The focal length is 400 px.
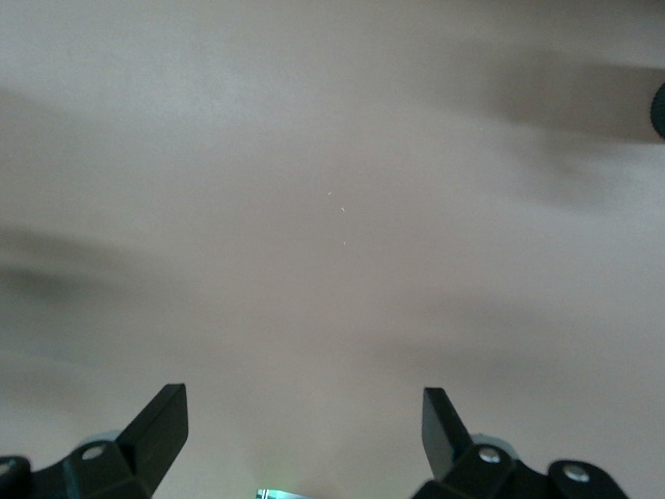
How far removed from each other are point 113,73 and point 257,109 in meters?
0.210

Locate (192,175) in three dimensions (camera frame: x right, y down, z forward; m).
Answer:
(-0.208, -0.111, 0.585)

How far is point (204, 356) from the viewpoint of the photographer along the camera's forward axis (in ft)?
2.097

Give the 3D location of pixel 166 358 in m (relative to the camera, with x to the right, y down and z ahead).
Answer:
(-0.271, 0.172, 0.643)

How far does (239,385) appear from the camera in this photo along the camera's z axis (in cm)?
64.6

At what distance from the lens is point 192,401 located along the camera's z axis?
65.6cm

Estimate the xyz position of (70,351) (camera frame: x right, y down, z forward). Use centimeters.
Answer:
(-43.1, 16.4, 64.8)

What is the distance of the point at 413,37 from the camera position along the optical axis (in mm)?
537

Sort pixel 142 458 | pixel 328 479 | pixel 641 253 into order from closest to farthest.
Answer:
pixel 142 458
pixel 641 253
pixel 328 479

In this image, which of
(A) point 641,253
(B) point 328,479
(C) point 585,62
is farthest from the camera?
(B) point 328,479

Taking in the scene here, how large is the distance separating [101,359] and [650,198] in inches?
34.18

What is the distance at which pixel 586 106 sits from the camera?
54.3cm

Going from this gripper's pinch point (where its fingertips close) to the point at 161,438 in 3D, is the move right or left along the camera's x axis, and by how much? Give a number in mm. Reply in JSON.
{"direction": "left", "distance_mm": 45}

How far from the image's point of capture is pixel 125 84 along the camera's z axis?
1.851 ft

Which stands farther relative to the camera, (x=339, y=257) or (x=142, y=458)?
(x=339, y=257)

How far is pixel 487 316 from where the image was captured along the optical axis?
607 millimetres

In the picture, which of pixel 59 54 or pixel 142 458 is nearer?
pixel 142 458

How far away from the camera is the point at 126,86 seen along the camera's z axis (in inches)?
22.24

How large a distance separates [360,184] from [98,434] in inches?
23.82

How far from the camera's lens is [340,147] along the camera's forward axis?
56.8cm

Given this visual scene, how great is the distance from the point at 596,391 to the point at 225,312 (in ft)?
1.940

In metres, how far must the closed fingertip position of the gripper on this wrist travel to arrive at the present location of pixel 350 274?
0.442

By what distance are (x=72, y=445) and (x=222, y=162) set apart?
1.813ft

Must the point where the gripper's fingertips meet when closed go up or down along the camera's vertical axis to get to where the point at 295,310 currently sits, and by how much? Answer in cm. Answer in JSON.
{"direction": "down", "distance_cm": 3.1}

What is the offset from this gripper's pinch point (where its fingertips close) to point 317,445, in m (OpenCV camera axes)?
(-0.018, 0.261, 0.497)

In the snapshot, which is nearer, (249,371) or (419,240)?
(419,240)

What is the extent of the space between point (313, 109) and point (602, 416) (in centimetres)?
64.8
